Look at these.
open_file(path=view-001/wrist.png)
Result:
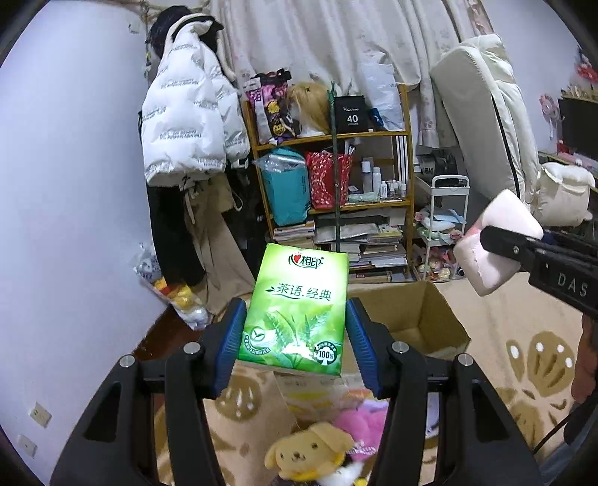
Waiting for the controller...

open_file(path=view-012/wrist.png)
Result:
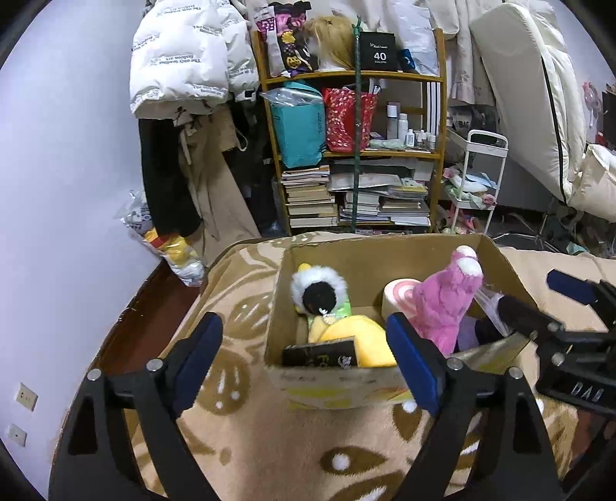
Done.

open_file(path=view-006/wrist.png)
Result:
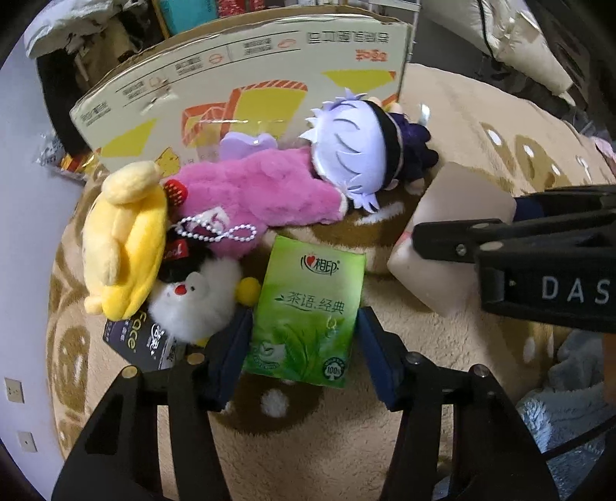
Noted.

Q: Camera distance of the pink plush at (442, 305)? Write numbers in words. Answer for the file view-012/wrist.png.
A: fourteen centimetres
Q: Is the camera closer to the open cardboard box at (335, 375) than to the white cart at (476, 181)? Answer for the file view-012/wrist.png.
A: yes
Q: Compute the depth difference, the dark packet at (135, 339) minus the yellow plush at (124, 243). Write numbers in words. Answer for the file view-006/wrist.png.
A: three centimetres
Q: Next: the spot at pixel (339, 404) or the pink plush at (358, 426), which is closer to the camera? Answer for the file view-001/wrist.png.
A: the pink plush at (358, 426)
